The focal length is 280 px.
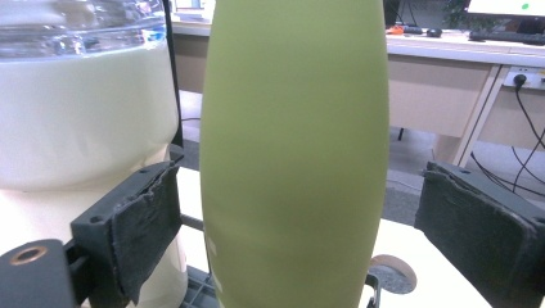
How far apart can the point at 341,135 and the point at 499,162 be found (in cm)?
210.9

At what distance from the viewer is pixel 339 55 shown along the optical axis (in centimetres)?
6.7

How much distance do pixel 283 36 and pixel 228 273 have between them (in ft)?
0.271

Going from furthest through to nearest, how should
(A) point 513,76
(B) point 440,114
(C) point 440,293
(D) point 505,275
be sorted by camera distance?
(B) point 440,114 → (A) point 513,76 → (C) point 440,293 → (D) point 505,275

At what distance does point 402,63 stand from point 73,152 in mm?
1397

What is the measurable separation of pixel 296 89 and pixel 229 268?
69 mm

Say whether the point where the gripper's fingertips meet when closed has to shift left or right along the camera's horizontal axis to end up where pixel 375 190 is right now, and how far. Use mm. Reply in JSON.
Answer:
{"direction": "right", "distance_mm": 23}

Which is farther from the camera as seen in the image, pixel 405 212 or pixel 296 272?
pixel 405 212

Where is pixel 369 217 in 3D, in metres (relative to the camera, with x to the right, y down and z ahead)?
(0.031, 0.020, 0.088)

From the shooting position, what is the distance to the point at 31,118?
0.320ft

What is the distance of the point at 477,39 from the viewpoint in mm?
1277

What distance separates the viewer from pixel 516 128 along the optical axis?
1.211 m

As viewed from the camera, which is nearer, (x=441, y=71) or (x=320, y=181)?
(x=320, y=181)

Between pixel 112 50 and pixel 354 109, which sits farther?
pixel 112 50

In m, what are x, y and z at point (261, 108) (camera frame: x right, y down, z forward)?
(-0.003, -0.012, 0.072)

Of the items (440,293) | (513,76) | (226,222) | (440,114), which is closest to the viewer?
(226,222)

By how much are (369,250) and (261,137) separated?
2.09 inches

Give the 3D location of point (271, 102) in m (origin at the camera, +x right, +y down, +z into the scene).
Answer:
(0.000, -0.013, 0.071)

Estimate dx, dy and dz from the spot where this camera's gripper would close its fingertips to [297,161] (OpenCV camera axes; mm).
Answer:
(-2, -5, -38)

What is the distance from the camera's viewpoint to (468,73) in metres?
1.185

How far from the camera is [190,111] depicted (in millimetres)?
2438

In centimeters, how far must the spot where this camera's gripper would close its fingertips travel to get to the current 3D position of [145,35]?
8.7

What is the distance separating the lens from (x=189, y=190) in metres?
0.418

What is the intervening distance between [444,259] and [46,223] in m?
0.368

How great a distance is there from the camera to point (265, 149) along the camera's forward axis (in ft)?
0.245

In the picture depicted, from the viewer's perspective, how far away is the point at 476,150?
179.9 cm

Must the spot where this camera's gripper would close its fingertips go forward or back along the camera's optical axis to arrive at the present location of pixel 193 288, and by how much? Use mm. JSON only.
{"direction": "forward", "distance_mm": 120}
